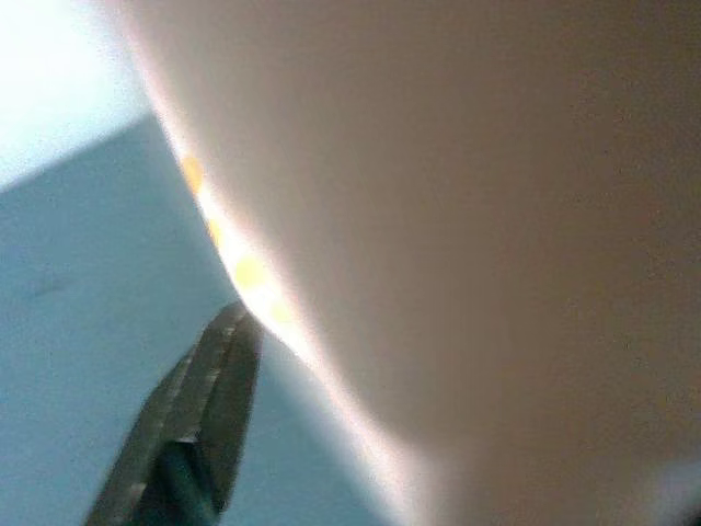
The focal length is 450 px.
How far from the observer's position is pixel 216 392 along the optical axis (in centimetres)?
7.7

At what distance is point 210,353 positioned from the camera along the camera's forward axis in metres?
0.083

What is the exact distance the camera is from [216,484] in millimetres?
75

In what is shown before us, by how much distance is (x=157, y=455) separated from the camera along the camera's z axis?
6.8 cm

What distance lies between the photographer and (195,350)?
3.32 inches
